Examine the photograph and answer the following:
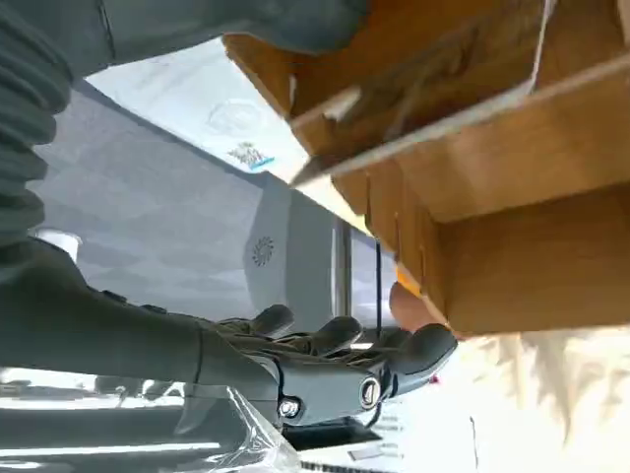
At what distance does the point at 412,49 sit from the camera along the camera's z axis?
0.394 ft

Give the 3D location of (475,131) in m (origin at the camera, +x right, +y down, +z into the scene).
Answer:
(0.069, -0.045, 0.181)

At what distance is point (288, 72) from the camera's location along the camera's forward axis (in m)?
0.15

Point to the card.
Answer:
(421, 94)

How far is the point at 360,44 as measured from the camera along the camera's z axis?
13.4 centimetres

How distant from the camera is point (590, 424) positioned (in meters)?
0.56

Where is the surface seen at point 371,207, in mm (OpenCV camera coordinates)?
(24, -12, 177)

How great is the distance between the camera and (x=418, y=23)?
0.398 feet

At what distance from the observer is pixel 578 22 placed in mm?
111

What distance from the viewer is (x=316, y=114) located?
140mm

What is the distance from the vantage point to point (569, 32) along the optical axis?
111 mm
